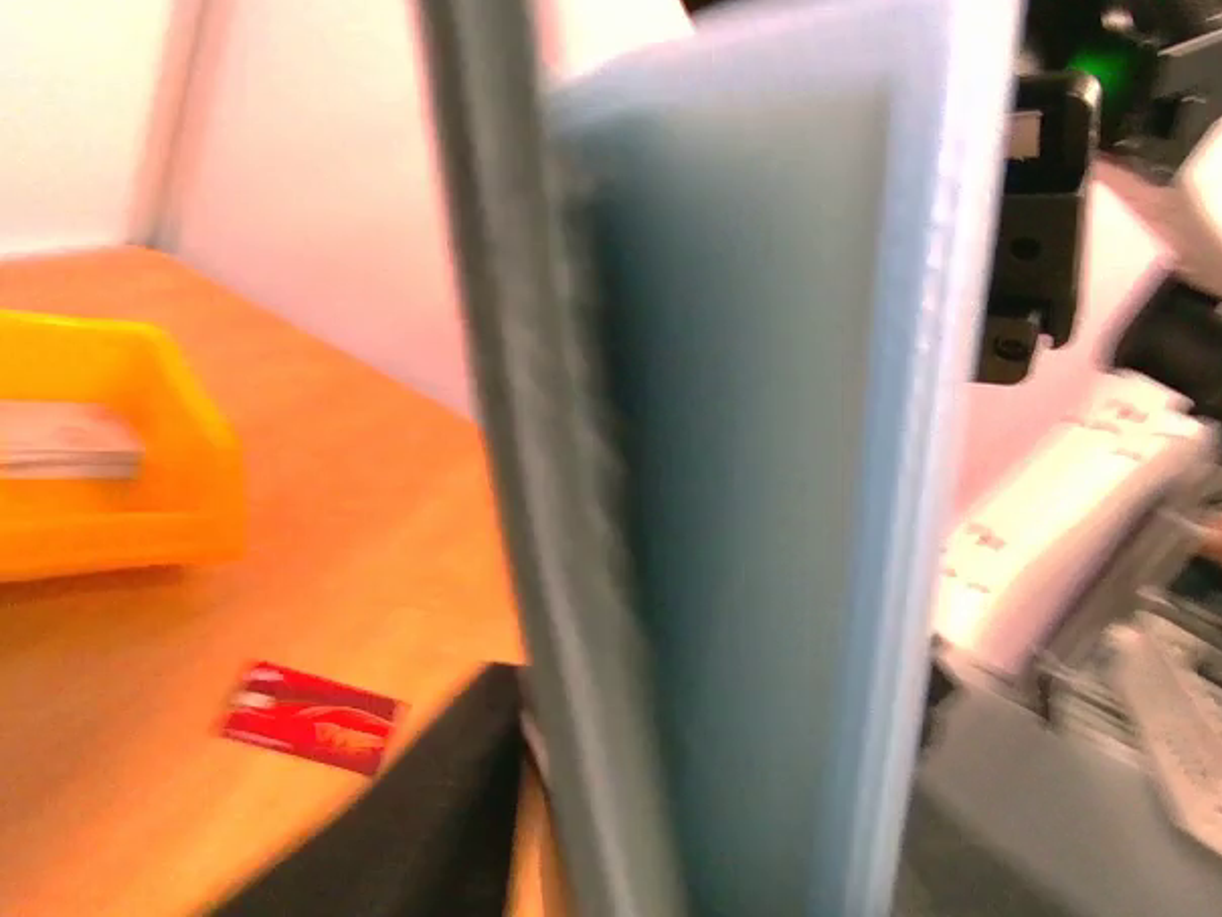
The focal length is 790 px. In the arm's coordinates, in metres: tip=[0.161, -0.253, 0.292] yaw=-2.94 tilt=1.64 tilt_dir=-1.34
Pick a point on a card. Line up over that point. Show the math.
Card: at (294, 713)
Where the gripper would land: below the image
Gap right in the image ≈ -0.081 m
Gap up in the image ≈ 0.246 m
Image right, in the arm's axes = (cos(yaw), sin(yaw)) = (cos(-2.94), sin(-2.94)) = (-0.980, -0.200)
Image up, in the arm's axes = (-sin(yaw), cos(yaw)) = (0.200, -0.980)
Move = gap right × image right + gap up × image up = -0.081 × (-0.980, -0.200) + 0.246 × (0.200, -0.980) = (0.129, -0.225) m
Target = tip + move = (0.161, -0.253) + (0.129, -0.225) = (0.290, -0.478) m
Distance to move = √(0.129² + (-0.225)²) = 0.259 m
Already lined up (within 0.02 m)? 0.259 ≥ 0.02, so no
